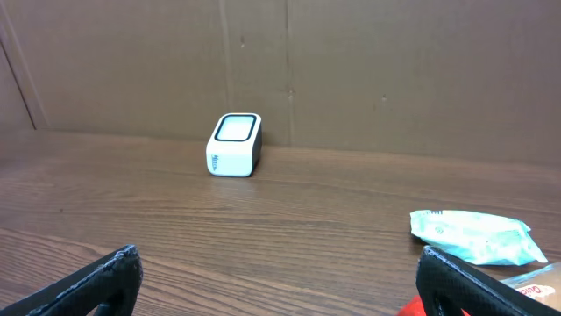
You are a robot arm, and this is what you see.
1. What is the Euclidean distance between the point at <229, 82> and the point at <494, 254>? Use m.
0.564 m
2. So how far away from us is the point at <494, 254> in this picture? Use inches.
12.3 in
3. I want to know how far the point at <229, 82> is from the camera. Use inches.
25.7 in
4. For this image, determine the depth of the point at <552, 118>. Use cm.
49.7 cm
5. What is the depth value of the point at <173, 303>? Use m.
0.297 m
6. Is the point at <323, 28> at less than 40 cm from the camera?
No
